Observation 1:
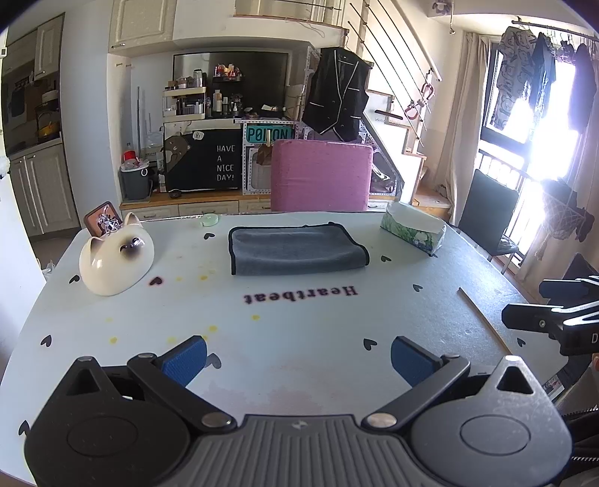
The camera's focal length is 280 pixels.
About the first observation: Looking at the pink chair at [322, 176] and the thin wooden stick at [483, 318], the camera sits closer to the thin wooden stick.
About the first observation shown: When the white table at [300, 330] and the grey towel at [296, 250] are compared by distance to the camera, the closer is the white table.
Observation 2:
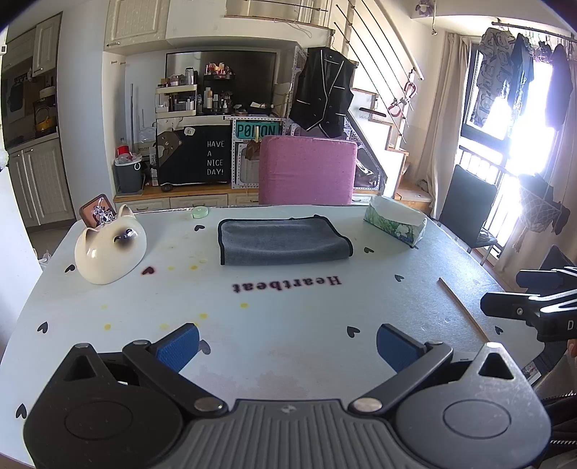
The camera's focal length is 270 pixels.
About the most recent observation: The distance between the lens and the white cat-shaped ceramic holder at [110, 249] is 45 cm.
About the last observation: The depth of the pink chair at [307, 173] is 192 cm.
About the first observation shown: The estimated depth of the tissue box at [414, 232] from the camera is 70 cm.
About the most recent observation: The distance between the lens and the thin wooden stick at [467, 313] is 50 cm.
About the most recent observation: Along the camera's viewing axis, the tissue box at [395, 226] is 71 cm out.
